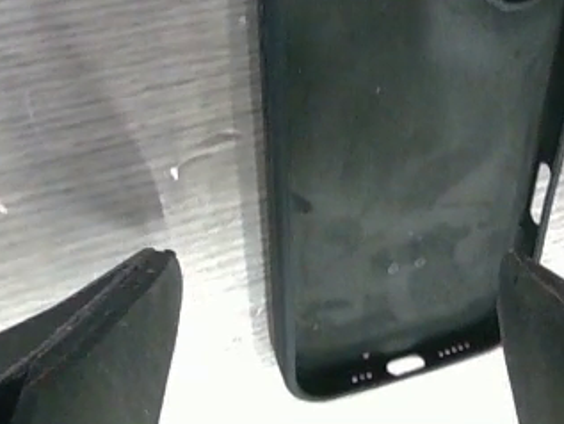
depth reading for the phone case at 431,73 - 156 mm.
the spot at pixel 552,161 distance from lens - 176 mm.
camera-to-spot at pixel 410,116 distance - 160 mm.
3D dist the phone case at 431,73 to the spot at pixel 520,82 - 26 mm.
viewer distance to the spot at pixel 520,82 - 165 mm.
